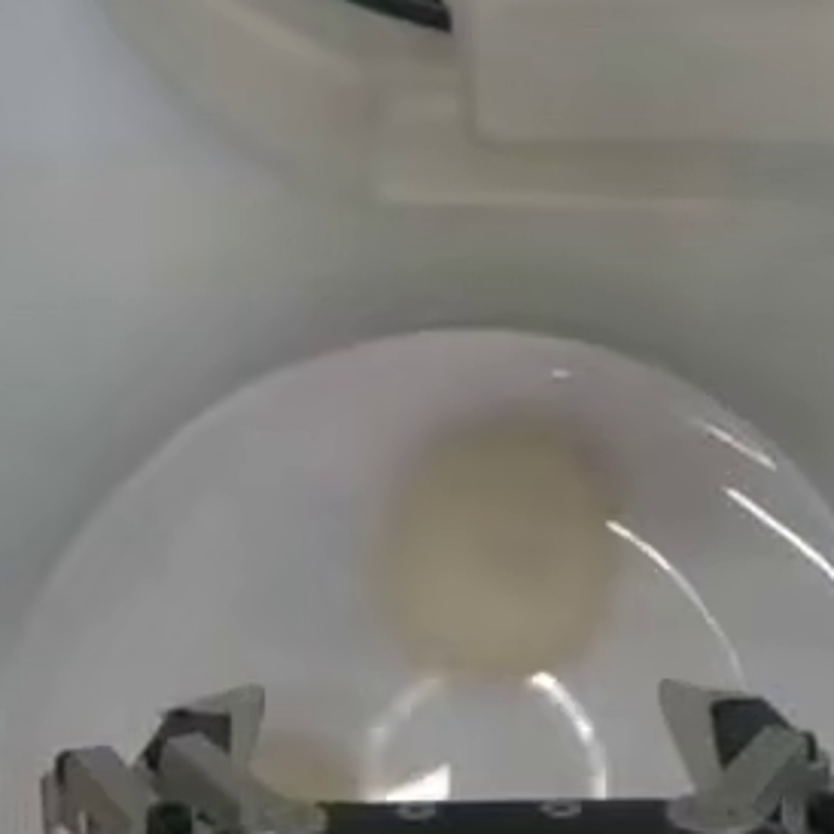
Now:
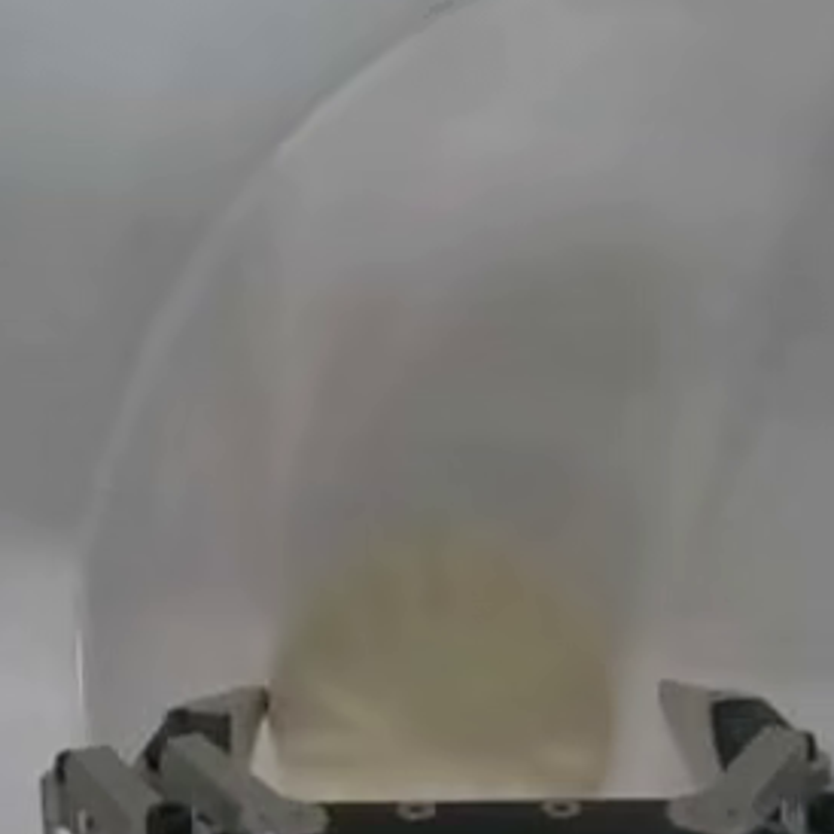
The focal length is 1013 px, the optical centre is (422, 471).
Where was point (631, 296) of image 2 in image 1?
[354, 576]
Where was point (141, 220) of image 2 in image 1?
[0, 562]
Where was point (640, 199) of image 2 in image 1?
[351, 511]
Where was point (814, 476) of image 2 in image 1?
[496, 681]
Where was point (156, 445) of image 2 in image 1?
[27, 729]
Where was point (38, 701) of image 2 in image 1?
out of view
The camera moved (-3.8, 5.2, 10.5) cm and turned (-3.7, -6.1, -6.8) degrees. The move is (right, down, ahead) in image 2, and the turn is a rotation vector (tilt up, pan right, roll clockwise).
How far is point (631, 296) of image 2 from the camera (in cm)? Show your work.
In image 1: (354, 576)
Lens distortion: small
Without the rotation = (354, 576) rotated by (3.7, 6.1, 6.8) degrees = (454, 508)
Shift in y = 508 - 296 = 212 px
Pixels from centre = 508 - 471 = 37 px
Depth = (focal length * move down - pixels from centre * move ahead) / shift = (1013 * 5.2 - 37 * 10.5) / 212 = (5267.6 - 388.5) / 212 = 4879.1 / 212 = 23.0 cm
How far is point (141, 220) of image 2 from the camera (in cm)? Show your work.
In image 1: (0, 562)
Lens distortion: small
Without the rotation = (0, 562) rotated by (3.7, 6.1, 6.8) degrees = (119, 452)
Shift in y = 452 - 220 = 232 px
Pixels from centre = 452 - 471 = -19 px
Depth = (focal length * move down - pixels from centre * move ahead) / shift = (1013 * 5.2 - (-19) * 10.5) / 232 = (5267.6 - (-199.5)) / 232 = 5467.1 / 232 = 23.6 cm
